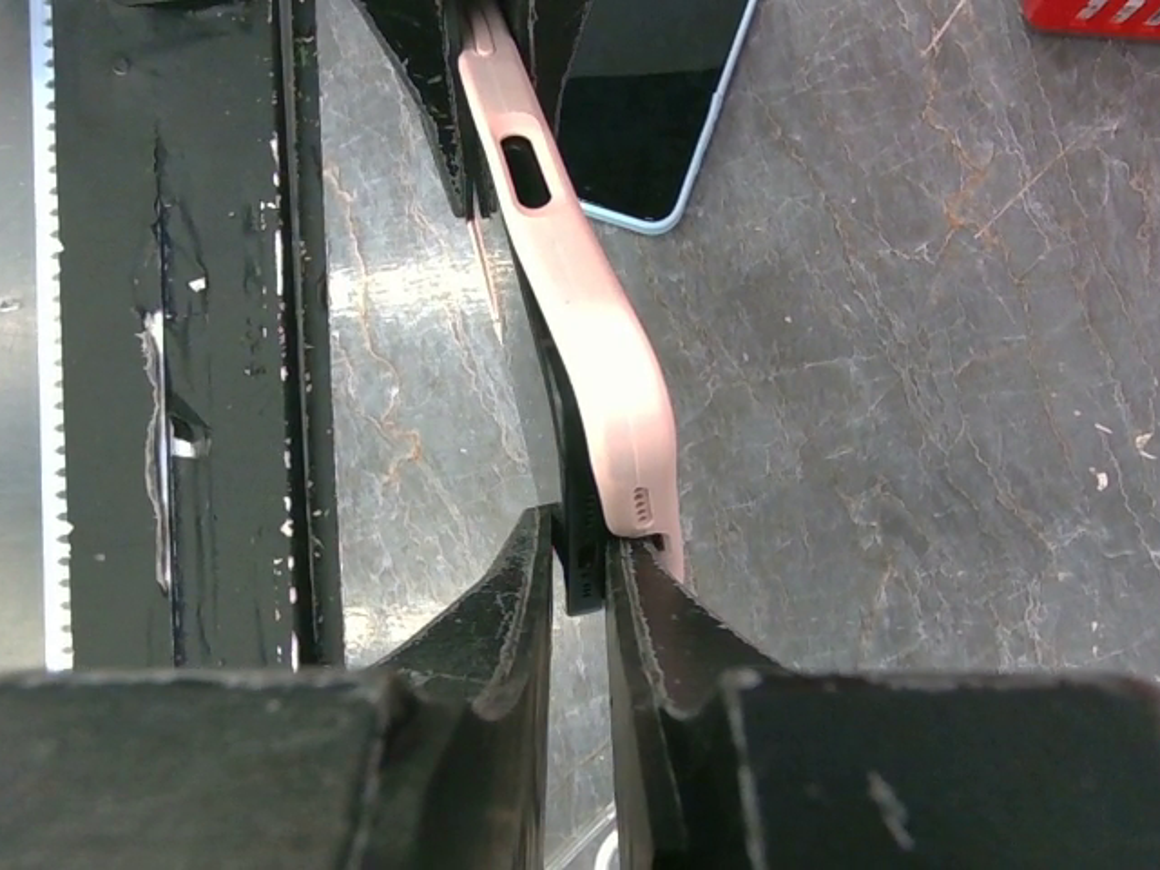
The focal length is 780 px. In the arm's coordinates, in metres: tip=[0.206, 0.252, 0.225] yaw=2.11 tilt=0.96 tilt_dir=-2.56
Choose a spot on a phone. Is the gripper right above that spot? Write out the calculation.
Phone: at (658, 46)
Where the gripper would land: (616, 506)
Error right in the picture ~ 0.024 m
Error up in the picture ~ 0.213 m
Picture right, in the arm's axes = (cos(yaw), sin(yaw)) = (cos(2.11), sin(2.11)) = (-0.513, 0.858)
Picture up, in the arm's axes = (-sin(yaw), cos(yaw)) = (-0.858, -0.513)
Move = error right * picture right + error up * picture up = 0.024 * (-0.513, 0.858) + 0.213 * (-0.858, -0.513) = (-0.195, -0.089) m
New position = tip + move = (0.206, 0.252) + (-0.195, -0.089) = (0.011, 0.163) m
Distance to move = sqrt((-0.195)**2 + (-0.089)**2) = 0.214 m
Lined up (within 0.02 m)? 0.214 >= 0.02, so no
